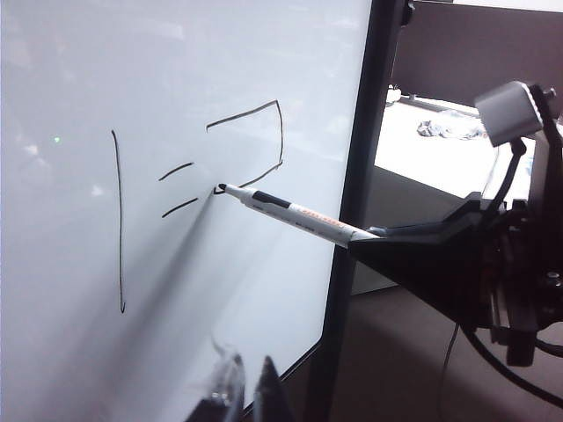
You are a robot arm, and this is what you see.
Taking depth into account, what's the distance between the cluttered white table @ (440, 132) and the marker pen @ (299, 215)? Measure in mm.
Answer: The direct distance between the cluttered white table @ (440, 132) and the marker pen @ (299, 215) works out to 1023 millimetres.
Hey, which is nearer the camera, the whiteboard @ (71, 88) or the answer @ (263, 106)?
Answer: Of the whiteboard @ (71, 88) and the answer @ (263, 106), nearest the camera position is the whiteboard.
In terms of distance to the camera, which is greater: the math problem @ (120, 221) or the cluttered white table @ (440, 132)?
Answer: Of the math problem @ (120, 221) and the cluttered white table @ (440, 132), the more remote from the camera is the cluttered white table.
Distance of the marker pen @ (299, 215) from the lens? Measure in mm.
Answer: The marker pen @ (299, 215) has a depth from the camera of 275 millimetres.
